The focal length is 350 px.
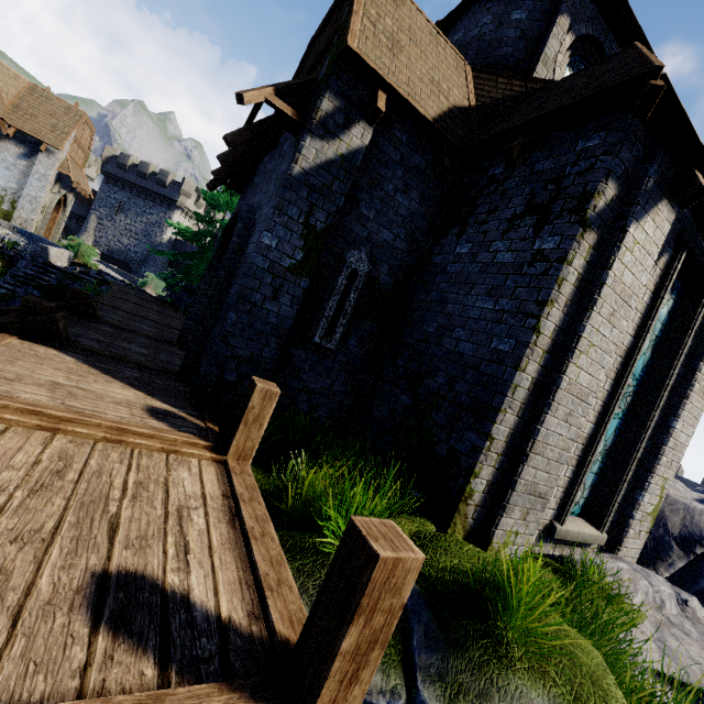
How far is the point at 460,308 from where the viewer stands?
226 inches

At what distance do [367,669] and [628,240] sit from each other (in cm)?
550

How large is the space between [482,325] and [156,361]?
20.7 feet

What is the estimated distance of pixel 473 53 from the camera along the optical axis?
356 inches

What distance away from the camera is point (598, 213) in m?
4.56

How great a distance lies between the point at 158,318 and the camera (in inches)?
503

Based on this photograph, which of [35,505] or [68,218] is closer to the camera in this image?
[35,505]

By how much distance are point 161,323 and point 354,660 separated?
12.1m

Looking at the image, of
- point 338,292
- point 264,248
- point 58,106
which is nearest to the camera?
point 264,248

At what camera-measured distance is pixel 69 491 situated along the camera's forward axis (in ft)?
9.55

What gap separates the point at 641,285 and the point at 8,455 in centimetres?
756

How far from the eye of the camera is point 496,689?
108 inches

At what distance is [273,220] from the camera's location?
215 inches

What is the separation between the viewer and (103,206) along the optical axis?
4231cm

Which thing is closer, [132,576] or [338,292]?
[132,576]

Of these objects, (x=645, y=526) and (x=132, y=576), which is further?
(x=645, y=526)

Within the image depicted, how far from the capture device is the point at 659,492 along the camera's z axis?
680cm

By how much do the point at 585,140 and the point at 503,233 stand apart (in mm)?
1516

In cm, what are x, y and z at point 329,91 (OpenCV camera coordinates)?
(-35, -402, 544)

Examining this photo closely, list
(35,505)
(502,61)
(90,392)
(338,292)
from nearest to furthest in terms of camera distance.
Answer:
1. (35,505)
2. (90,392)
3. (338,292)
4. (502,61)

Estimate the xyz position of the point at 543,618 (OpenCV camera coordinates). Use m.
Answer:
(1.81, 2.52, 3.32)

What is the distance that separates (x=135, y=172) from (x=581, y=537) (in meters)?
52.4

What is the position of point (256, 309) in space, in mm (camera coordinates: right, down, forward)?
(-1526, -679, 5645)
